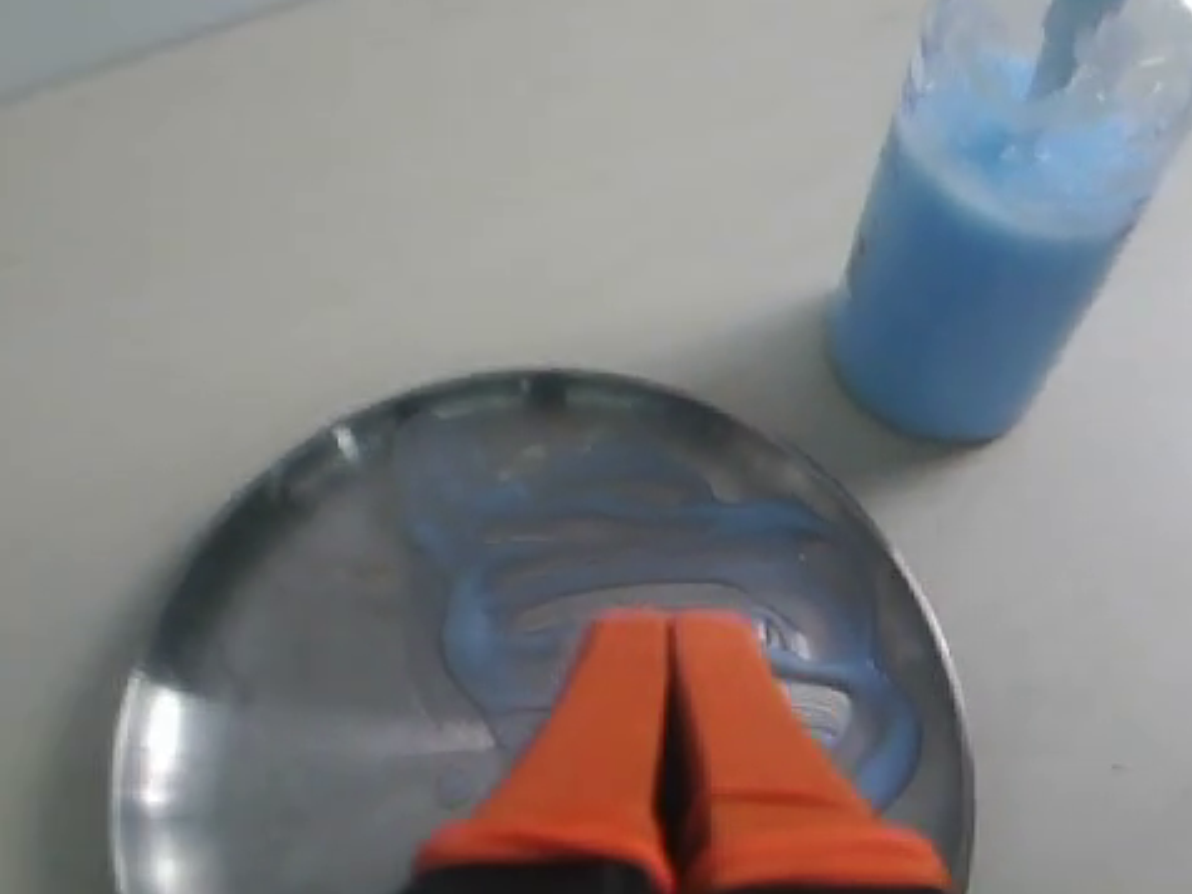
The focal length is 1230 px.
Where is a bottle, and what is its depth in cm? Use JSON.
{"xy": [1068, 61], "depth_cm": 32.7}
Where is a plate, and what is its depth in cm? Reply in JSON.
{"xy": [356, 657], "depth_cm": 40.5}
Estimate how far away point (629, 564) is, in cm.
43.0
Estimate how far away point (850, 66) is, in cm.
58.0
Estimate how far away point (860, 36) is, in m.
0.592
